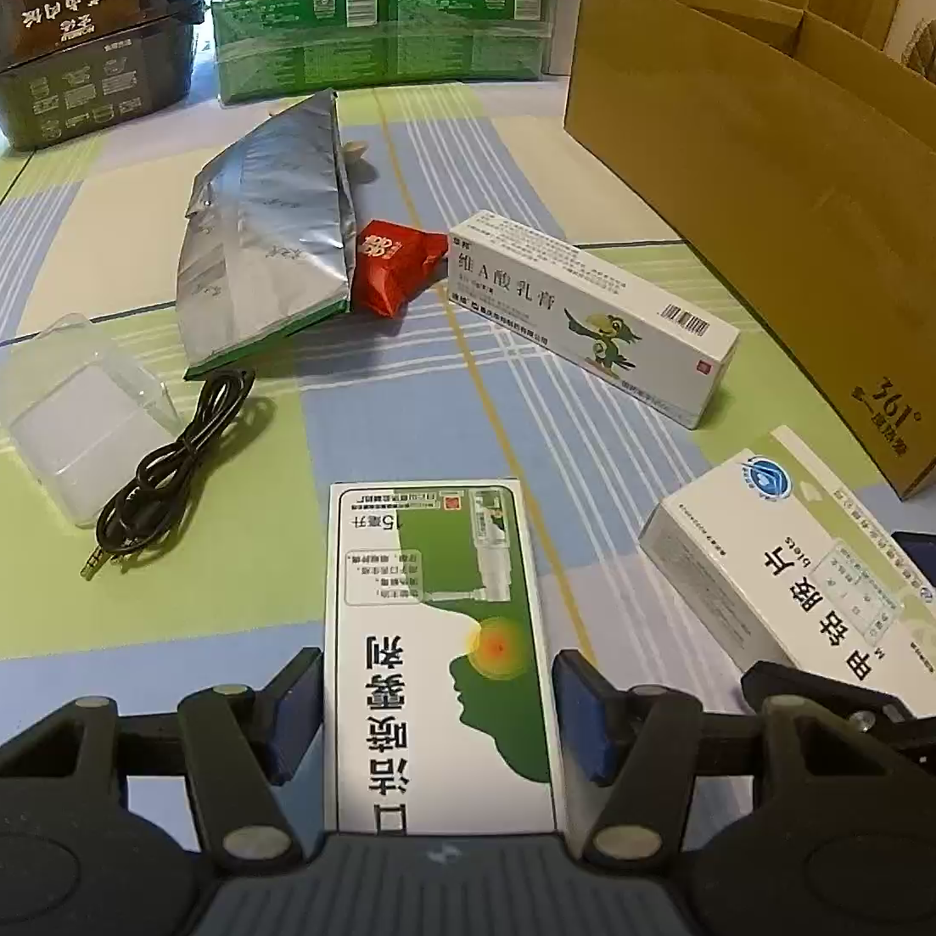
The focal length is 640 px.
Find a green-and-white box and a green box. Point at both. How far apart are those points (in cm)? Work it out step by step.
Green-and-white box: at (439, 703), depth: about 13.8 cm
Green box: at (302, 37), depth: about 36.7 cm
Difference across the image: about 40.7 cm
Depth difference = 36.7 - 13.8 = 22.9 cm
Distance = sqrt(difference across the image^2 + depth difference^2) = sqrt(40.7^2 + 22.9^2) = 46.7 cm
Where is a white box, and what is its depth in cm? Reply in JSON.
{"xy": [660, 348], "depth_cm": 22.3}
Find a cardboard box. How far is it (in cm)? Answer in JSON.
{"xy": [915, 260], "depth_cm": 17.8}
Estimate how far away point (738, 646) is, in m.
0.18
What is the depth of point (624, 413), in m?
0.24
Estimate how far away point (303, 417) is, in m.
0.23
